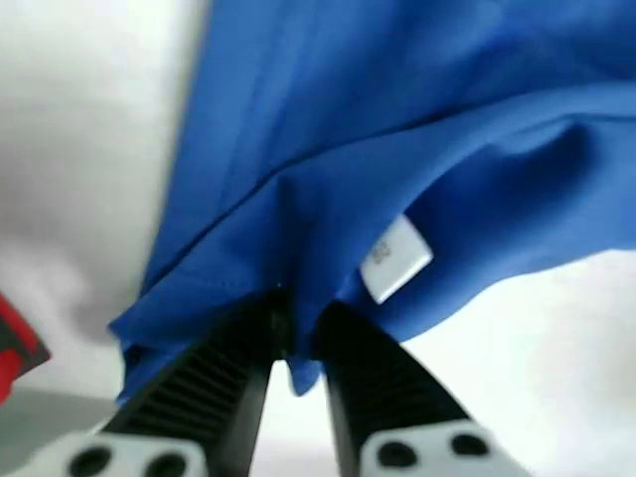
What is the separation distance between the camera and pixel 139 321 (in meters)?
0.123

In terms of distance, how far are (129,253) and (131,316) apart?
0.058ft

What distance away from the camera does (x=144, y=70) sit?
9.0 cm

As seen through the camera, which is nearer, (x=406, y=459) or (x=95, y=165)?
(x=406, y=459)

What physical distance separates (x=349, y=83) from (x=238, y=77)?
0.023m

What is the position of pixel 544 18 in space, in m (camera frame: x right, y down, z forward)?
(0.047, -0.042, 0.089)

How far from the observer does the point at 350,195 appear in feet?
0.325

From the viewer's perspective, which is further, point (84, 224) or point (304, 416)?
point (304, 416)

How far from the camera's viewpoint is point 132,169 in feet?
0.339

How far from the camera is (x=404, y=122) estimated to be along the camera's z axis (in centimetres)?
9.8

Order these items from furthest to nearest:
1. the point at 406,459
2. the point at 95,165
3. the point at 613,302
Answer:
the point at 613,302 > the point at 95,165 > the point at 406,459

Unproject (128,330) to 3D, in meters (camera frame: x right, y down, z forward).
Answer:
(-0.049, 0.027, 0.124)

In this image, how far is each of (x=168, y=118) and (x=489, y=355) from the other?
0.426 ft

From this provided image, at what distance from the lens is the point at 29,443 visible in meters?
0.173

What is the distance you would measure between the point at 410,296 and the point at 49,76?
0.097m

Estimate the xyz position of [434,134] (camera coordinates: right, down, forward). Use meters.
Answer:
(0.026, -0.020, 0.092)

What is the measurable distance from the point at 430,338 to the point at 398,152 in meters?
0.079

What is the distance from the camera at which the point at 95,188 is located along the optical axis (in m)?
0.106

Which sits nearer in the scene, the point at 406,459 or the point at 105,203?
the point at 406,459

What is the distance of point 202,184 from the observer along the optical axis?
104mm

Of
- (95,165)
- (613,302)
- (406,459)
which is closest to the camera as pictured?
(406,459)

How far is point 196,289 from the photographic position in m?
0.118
